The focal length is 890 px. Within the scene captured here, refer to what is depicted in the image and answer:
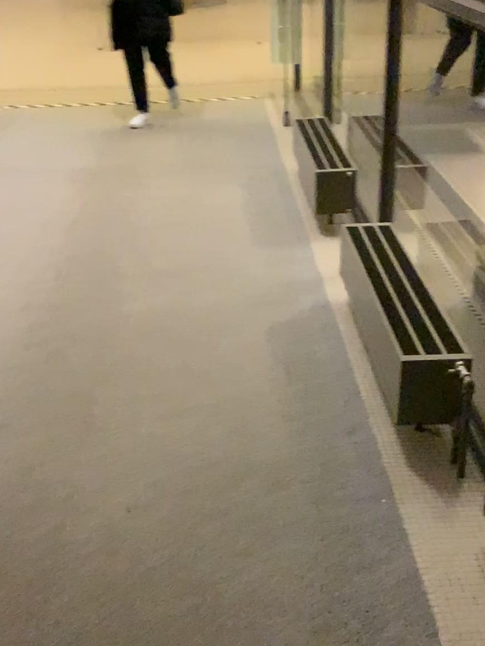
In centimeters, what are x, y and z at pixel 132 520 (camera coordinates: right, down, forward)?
(-29, 51, 229)

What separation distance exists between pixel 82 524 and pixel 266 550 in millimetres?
491

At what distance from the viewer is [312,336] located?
10.7 ft

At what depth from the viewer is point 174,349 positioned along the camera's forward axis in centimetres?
322

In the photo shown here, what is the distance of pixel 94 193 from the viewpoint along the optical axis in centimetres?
498

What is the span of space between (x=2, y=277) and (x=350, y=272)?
5.51 ft

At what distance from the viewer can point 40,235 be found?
14.4ft

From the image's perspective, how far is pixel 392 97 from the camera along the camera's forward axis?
367cm

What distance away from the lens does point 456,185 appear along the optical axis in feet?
15.2

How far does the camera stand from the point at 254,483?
242 centimetres

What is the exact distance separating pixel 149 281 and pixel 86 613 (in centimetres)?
200

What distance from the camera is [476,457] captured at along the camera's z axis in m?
2.48

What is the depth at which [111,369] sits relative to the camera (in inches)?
122

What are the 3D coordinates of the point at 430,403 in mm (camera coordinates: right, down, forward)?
(525, 224, 2481)

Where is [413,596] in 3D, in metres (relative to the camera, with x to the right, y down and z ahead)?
(0.39, 0.62, 2.00)
